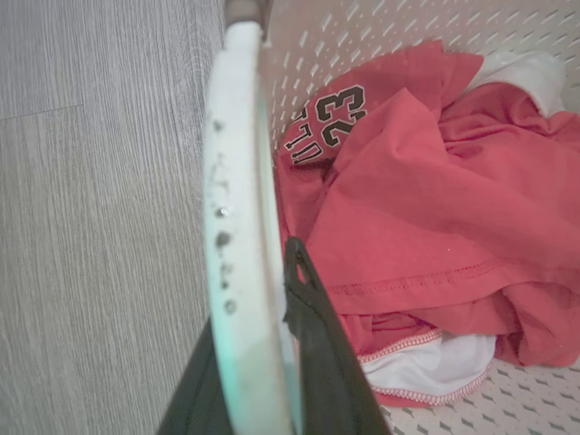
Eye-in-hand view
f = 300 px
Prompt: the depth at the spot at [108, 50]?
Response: ~25.9 centimeters

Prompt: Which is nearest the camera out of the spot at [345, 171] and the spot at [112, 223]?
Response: the spot at [345, 171]

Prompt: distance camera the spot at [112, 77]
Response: ~25.7 centimeters

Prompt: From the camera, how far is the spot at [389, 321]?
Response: ~16.3 centimeters

